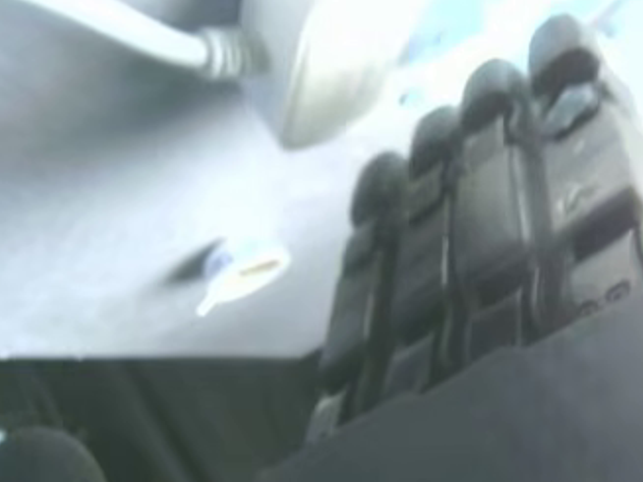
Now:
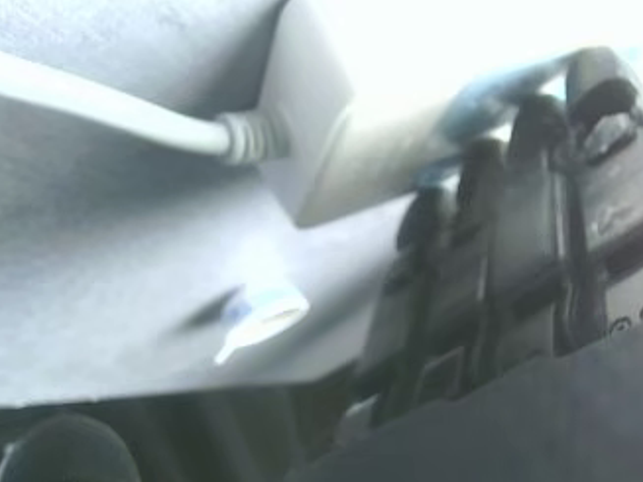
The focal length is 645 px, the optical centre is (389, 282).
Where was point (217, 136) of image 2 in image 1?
[195, 48]
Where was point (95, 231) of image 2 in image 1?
[77, 160]
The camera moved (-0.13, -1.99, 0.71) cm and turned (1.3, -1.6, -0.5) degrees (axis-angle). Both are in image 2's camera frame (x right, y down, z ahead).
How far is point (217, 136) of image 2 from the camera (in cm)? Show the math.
Match in image 1: (195, 48)
Lens distortion: small
Without the rotation = (195, 48) rotated by (-1.3, 1.6, 0.5) degrees = (218, 65)
Disparity in y = 65 − 136 = -71 px
Pixels from centre = 65 − 282 = -217 px
Depth = (focal length × move down − pixels from centre × move ahead) ÷ disparity = (645 × (-1.99) − (-217) × 0.71) ÷ (-71) = (-1283.55 − (-154.07)) ÷ (-71) = -1129.48 ÷ (-71) = 15.9 cm
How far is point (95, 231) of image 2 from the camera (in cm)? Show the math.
Match in image 1: (77, 160)
Lens distortion: small
Without the rotation = (77, 160) rotated by (-1.3, 1.6, 0.5) degrees = (101, 174)
Disparity in y = 174 − 231 = -57 px
Pixels from centre = 174 − 282 = -108 px
Depth = (focal length × move down − pixels from centre × move ahead) ÷ disparity = (645 × (-1.99) − (-108) × 0.71) ÷ (-57) = (-1283.55 − (-76.68)) ÷ (-57) = -1206.87 ÷ (-57) = 21.2 cm
